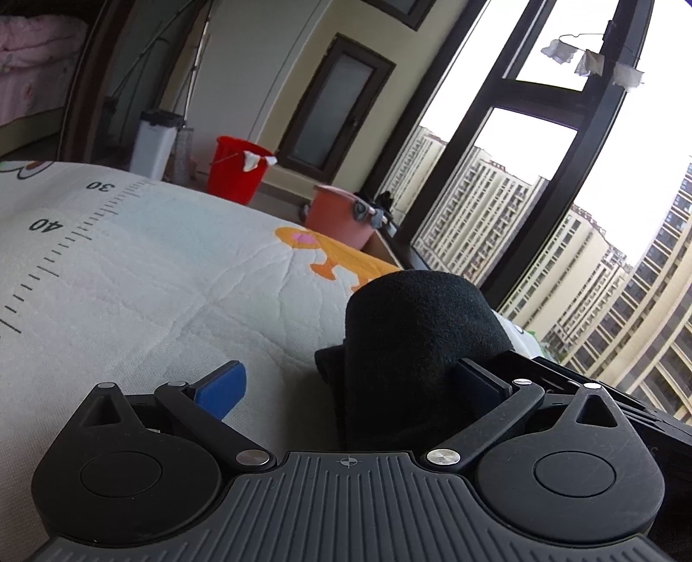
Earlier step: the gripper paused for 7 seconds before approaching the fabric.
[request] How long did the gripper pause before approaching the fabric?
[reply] 7 seconds
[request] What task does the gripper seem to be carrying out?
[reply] It seems to be handling a dark, folded or rolled piece of fabric.
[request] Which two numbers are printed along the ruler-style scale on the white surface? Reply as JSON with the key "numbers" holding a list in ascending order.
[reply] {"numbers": [30, 40]}
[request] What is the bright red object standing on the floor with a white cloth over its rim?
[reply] A bucket
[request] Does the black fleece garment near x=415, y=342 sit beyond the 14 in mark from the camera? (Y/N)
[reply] N
